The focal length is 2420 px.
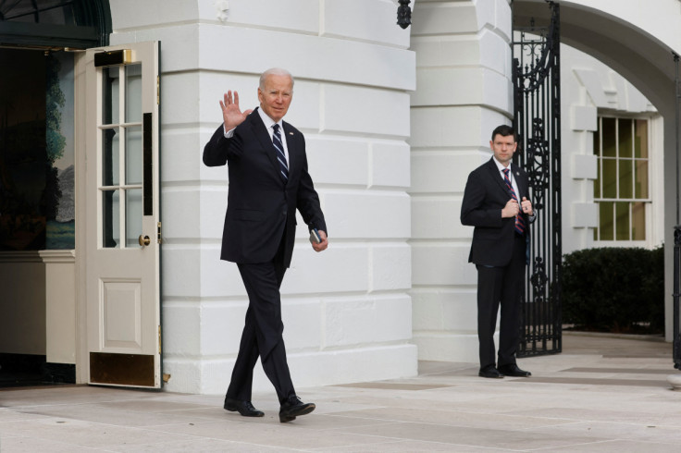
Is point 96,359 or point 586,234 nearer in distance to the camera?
point 96,359

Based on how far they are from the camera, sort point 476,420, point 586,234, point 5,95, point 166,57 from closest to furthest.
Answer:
point 476,420
point 166,57
point 5,95
point 586,234

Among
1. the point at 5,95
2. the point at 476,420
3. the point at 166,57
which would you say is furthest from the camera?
the point at 5,95

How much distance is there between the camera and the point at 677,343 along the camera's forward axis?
56.3ft

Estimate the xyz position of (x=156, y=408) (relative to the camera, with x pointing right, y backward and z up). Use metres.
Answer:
(-1.11, -14.55, -1.10)

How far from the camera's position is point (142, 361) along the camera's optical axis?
1644cm

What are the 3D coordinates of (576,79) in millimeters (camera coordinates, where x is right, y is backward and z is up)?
(3554, -36312, 2205)

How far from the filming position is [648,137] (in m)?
38.8

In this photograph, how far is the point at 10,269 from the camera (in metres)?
19.5

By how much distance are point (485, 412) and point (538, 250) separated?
30.0 ft

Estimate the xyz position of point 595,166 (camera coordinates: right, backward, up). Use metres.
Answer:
(3.87, -36.69, 0.91)

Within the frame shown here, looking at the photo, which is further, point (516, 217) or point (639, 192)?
point (639, 192)

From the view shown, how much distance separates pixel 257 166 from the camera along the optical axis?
44.0 ft

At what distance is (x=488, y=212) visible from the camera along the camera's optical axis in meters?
18.5

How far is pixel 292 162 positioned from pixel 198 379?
299 centimetres

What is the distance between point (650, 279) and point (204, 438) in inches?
711

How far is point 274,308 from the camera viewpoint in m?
13.2

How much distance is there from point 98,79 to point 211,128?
1.01 meters

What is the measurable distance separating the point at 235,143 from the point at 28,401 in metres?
2.78

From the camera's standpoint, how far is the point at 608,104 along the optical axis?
37094mm

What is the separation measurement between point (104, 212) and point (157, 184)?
27.6 inches

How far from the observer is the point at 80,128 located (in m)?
17.2

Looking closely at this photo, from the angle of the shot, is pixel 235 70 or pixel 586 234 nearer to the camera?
pixel 235 70
